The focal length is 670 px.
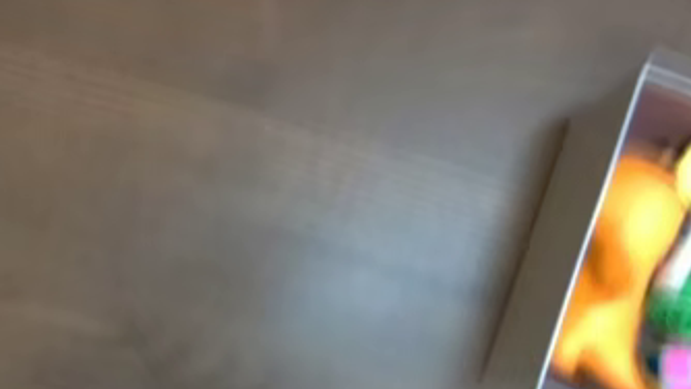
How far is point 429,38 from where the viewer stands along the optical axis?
481 mm

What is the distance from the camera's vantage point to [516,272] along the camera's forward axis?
18.09 inches

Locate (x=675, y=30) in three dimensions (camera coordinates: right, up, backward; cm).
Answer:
(22.8, 11.4, -50.2)

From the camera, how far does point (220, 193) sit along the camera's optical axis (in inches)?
17.52

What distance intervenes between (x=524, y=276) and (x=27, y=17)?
377 millimetres

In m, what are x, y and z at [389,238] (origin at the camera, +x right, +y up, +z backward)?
(0.028, -0.030, -0.453)

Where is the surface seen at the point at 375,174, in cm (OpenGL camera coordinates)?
(1.9, 1.3, -45.9)

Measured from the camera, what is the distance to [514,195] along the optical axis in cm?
46.8

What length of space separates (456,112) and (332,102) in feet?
0.279

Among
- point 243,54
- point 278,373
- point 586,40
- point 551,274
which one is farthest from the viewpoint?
point 586,40

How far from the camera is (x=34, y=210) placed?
0.428 meters

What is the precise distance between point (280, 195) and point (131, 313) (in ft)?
0.411

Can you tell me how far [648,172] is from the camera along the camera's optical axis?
415mm

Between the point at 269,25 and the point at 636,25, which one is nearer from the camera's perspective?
the point at 269,25

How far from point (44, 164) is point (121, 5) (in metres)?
0.123

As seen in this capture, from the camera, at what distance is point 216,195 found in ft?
1.458

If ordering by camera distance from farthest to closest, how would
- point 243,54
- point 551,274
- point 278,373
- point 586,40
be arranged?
point 586,40 → point 243,54 → point 278,373 → point 551,274

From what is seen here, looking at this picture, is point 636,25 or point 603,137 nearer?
point 603,137

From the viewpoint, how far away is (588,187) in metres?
0.394

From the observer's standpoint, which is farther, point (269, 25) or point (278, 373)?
point (269, 25)

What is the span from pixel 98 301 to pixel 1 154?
0.121m

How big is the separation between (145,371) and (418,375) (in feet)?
0.581

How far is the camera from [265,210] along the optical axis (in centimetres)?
44.7
